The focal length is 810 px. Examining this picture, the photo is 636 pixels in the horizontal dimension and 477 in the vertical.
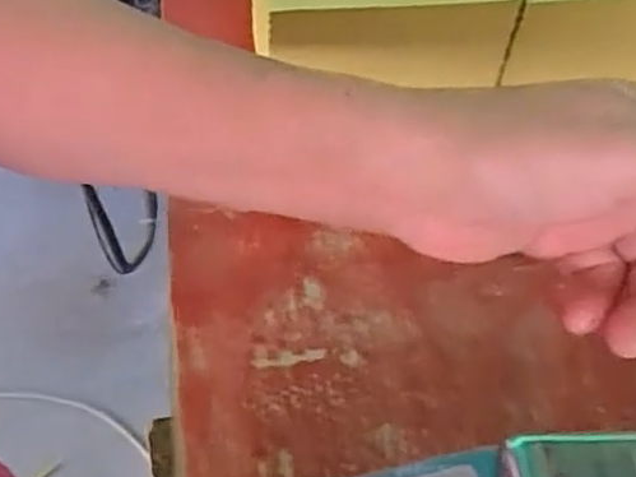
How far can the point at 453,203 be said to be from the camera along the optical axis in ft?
0.94

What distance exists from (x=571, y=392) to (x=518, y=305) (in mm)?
62

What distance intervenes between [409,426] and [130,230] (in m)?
0.94

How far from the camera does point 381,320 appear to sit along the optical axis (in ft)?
1.72

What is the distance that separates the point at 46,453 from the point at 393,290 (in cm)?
97.4

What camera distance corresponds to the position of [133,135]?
0.32 m

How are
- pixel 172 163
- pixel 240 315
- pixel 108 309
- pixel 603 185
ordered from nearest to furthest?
pixel 603 185, pixel 172 163, pixel 240 315, pixel 108 309

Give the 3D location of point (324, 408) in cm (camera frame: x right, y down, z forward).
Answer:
(0.1, 9.7, 48.0)

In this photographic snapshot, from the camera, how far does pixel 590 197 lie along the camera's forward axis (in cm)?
27.9

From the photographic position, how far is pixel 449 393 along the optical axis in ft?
1.62

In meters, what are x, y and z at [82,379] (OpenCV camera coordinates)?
(-0.411, 0.247, 1.374)

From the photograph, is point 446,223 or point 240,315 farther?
point 240,315

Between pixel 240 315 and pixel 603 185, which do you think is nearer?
pixel 603 185

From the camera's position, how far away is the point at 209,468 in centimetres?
44.8

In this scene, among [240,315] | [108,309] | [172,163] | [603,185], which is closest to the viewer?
[603,185]

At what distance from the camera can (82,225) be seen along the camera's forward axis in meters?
1.53

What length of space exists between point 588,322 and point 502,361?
0.21 metres

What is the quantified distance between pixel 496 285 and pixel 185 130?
0.981ft

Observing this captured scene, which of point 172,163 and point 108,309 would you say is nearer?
point 172,163

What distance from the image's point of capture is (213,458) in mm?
453

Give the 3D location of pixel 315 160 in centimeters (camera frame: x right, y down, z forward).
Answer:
(-0.2, -2.8, 28.8)

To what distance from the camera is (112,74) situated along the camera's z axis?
0.32 metres
